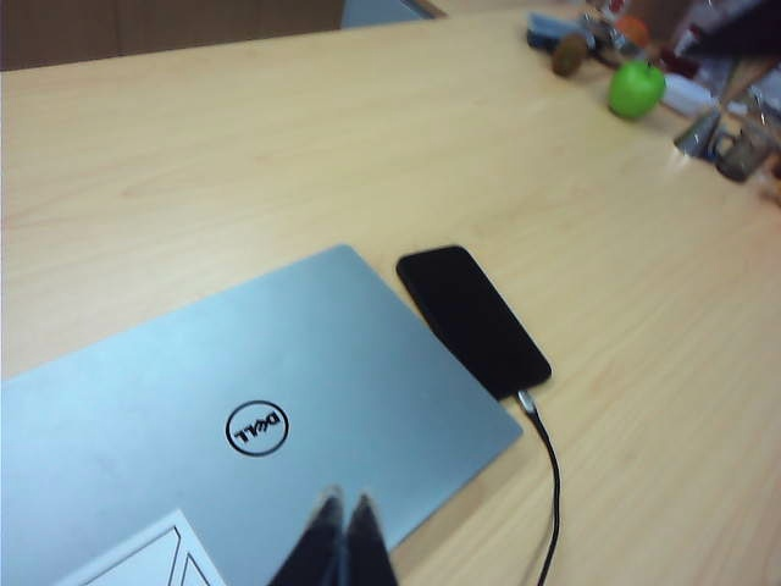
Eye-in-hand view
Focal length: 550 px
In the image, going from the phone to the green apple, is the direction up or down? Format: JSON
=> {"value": "up"}
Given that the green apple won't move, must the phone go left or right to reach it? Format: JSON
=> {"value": "right"}
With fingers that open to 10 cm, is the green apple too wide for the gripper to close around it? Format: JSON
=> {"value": false}
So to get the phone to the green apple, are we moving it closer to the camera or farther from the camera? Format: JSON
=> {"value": "farther"}
